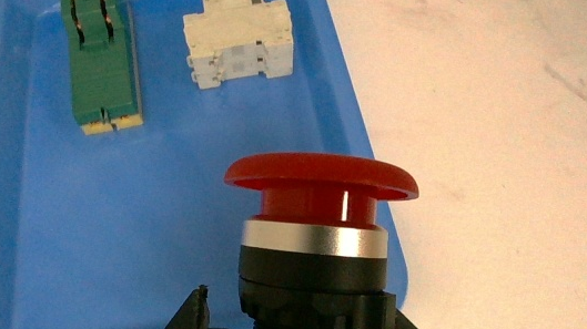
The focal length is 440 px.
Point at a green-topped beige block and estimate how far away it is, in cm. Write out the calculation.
Pixel: (98, 61)
Endpoints: (69, 46), (131, 39)
Size in the image = sqrt((131 - 69)**2 + (46 - 39)**2) = 62 px
Physical size ~ 4.4 cm
Distance from the camera = focal length * physical size / size in the image = 440 * 4.4 / 62 = 31.2 cm
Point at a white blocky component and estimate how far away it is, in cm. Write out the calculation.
Pixel: (236, 40)
Endpoints: (186, 40), (291, 26)
Size in the image = sqrt((291 - 186)**2 + (40 - 26)**2) = 106 px
Physical size ~ 7.4 cm
Distance from the camera = focal length * physical size / size in the image = 440 * 7.4 / 106 = 30.7 cm
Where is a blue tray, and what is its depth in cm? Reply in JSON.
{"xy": [112, 259], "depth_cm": 28.6}
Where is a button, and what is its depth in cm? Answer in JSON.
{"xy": [320, 178], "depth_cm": 7.9}
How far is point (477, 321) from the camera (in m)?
0.261
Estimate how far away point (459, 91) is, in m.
0.326
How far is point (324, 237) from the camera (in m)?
0.079
